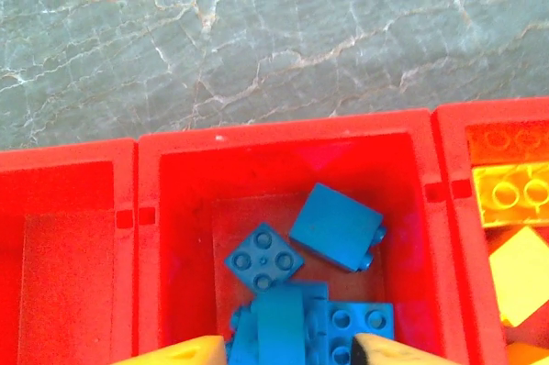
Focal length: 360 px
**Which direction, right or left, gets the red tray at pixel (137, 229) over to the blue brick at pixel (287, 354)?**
right

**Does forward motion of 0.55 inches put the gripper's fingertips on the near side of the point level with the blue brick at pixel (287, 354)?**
yes

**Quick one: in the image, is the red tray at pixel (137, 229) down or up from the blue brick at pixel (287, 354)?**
up

